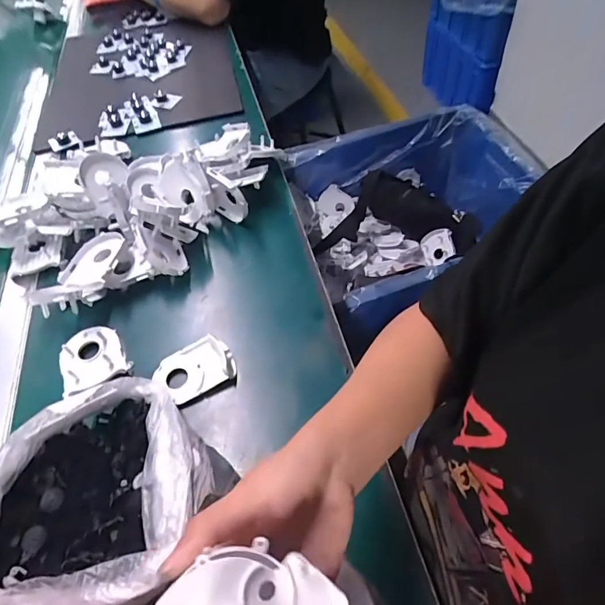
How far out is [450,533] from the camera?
13.49 inches

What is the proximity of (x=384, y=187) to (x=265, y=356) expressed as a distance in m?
0.542

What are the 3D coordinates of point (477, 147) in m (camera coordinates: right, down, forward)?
(0.336, -0.297, 0.840)

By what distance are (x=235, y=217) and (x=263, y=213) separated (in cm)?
3.7

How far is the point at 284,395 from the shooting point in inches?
17.81

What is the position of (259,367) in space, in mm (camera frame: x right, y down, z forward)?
(-46, 69, 464)

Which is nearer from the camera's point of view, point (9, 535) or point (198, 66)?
point (9, 535)

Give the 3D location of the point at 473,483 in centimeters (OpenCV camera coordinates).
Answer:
(10.8, 11.5, 27.8)

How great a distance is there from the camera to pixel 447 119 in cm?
87.5

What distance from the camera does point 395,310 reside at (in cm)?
70.8

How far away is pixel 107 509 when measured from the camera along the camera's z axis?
370mm

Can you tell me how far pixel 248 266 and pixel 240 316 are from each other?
0.073 metres

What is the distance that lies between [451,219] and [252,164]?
0.482 m

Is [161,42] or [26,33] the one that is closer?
[161,42]

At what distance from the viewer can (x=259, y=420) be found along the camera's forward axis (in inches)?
17.03

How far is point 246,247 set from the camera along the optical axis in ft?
1.831

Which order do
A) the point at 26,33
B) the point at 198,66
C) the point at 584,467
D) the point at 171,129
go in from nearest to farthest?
the point at 584,467 < the point at 171,129 < the point at 198,66 < the point at 26,33

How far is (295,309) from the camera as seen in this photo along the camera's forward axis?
493mm

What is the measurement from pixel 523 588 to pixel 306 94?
1246 millimetres

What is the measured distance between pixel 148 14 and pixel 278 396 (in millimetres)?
942

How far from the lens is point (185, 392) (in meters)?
0.439

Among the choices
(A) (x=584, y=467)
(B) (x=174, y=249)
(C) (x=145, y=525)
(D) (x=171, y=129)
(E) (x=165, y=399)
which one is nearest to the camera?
(A) (x=584, y=467)

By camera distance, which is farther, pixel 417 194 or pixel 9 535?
pixel 417 194
